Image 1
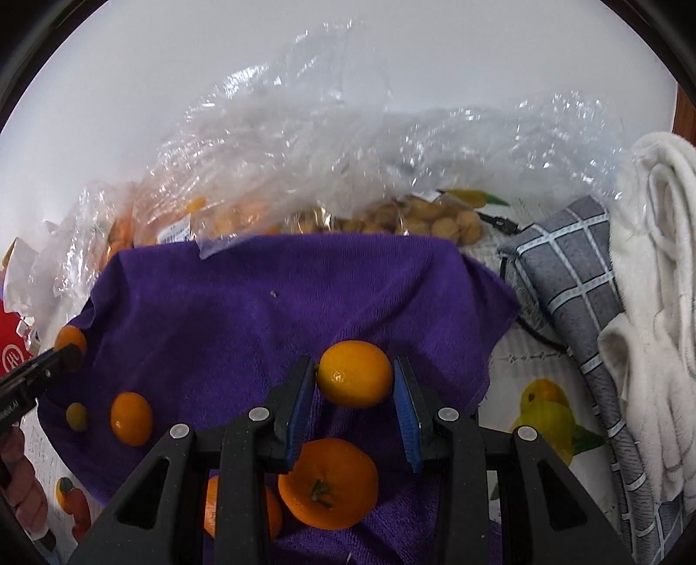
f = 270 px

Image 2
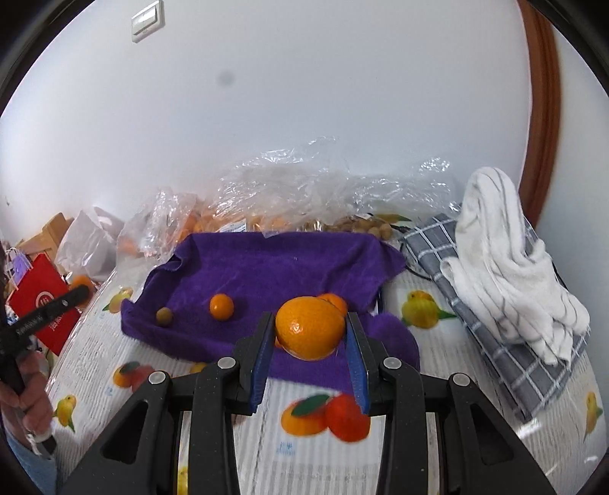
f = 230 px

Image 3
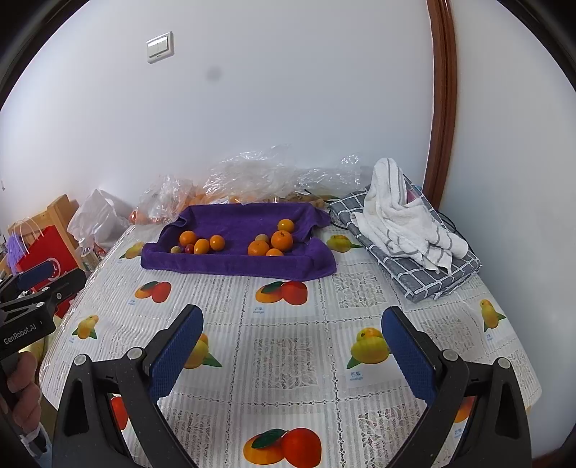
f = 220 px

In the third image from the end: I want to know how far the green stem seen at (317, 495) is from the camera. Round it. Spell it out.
Three inches
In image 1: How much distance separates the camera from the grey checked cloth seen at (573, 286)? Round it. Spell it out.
Five inches
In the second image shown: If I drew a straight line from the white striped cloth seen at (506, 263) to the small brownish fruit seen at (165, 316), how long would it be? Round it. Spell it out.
Seventeen inches
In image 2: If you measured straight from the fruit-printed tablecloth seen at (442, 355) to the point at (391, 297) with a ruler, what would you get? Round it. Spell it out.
Four inches
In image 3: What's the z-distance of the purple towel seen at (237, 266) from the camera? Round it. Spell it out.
Fifteen inches
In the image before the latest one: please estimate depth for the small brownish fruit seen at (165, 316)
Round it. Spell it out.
Eleven inches
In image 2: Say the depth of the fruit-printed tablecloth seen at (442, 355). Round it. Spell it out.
Eight inches
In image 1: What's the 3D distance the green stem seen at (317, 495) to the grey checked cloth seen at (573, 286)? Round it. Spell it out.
Seven inches
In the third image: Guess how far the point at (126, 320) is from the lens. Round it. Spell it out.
Twelve inches
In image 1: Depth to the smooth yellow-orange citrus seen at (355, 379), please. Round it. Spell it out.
Four inches
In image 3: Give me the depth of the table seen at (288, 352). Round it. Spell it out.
Ten inches
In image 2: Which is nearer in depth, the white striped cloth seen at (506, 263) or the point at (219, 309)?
The white striped cloth seen at (506, 263)
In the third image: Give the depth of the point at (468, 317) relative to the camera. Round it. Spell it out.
Eleven inches
